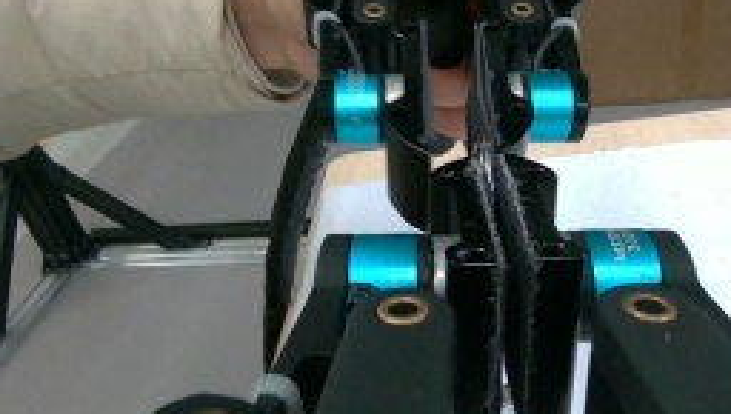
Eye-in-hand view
Of the point at (121,404) and the point at (643,261), the one sitting further away is the point at (121,404).
Looking through the camera, the point at (127,375) is about 1.30 meters away.
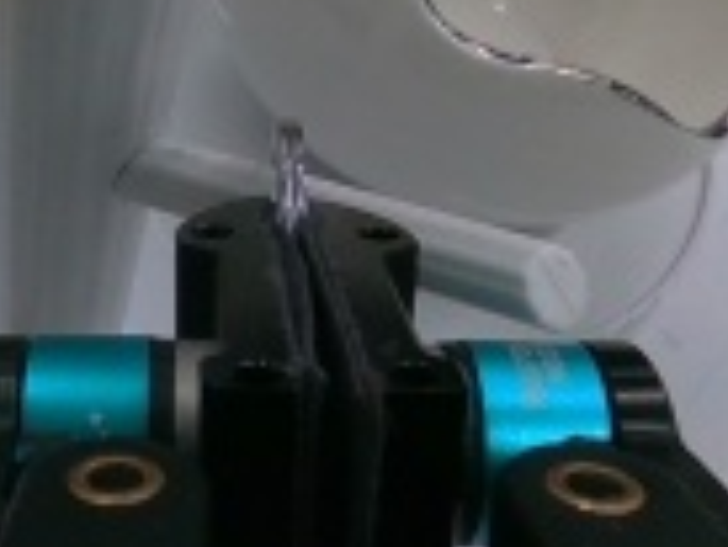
Of the point at (50,177) and the point at (225,539), the one sitting further away is the point at (50,177).
Looking through the camera, the point at (560,464) is about 0.08 meters away.
